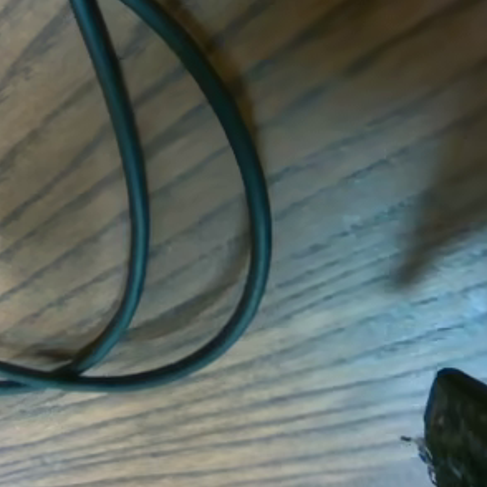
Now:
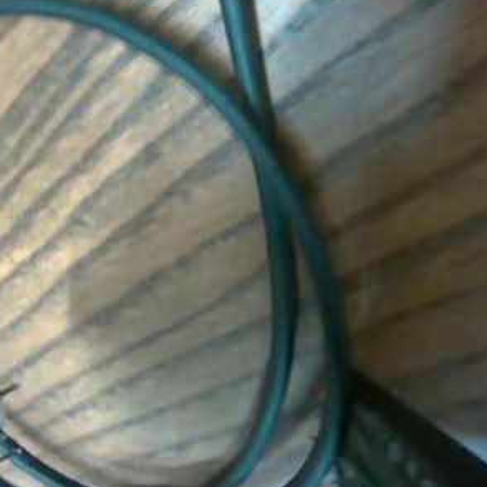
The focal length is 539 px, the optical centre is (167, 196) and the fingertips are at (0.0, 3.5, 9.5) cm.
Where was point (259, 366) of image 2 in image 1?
[122, 215]
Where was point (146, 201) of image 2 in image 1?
out of view
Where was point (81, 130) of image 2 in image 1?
out of view
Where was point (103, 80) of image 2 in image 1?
out of view
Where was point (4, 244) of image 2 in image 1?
out of view
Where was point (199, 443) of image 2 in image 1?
[75, 296]
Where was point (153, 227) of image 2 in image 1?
[3, 106]
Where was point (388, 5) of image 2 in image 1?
out of view
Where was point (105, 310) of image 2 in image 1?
out of view
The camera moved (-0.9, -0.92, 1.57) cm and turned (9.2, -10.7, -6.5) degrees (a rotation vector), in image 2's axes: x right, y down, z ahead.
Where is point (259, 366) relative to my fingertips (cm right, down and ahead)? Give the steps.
In image 1: (122, 215)
Lens distortion: small
Without the rotation = (122, 215) rotated by (-9.2, 10.7, 6.5) degrees = (216, 303)
Disparity in y = 303 − 366 = -63 px
Pixels from centre = 303 − 196 = 107 px
Depth = (focal length × move down − pixels from centre × move ahead) ÷ disparity = (539 × (-0.92) − 107 × 1.57) ÷ (-63) = (-495.88 − 167.99) ÷ (-63) = -663.87 ÷ (-63) = 10.5 cm
Right of the camera = (x − centre x) × depth ÷ focal length = (259 − 167) × 10.5 ÷ 539 = 1.8 cm
Down from the camera = (y − centre y) × depth ÷ focal length = (366 − 196) × 10.5 ÷ 539 = 3.3 cm
Offset = (right, down, depth) − fingertips = (1.8, 3.3, 10.5) − (0.0, 3.5, 9.5) = (1.8, -0.2, 1.0) cm
Between the fingers? maybe
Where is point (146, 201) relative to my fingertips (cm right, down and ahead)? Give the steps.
In image 1: out of view, so can't triangulate
Depth ≈ 10.7 cm
Right of the camera = (x − centre x) × depth ÷ focal length = (146 − 167) × 10.7 ÷ 539 = -0.4 cm
Down from the camera = (y − centre y) × depth ÷ focal length = (201 − 196) × 10.7 ÷ 539 = 0.1 cm
Offset = (right, down, depth) − fingertips = (-0.4, 0.1, 10.7) − (0.0, 3.5, 9.5) = (-0.4, -3.4, 1.2) cm
Between the fingers? no
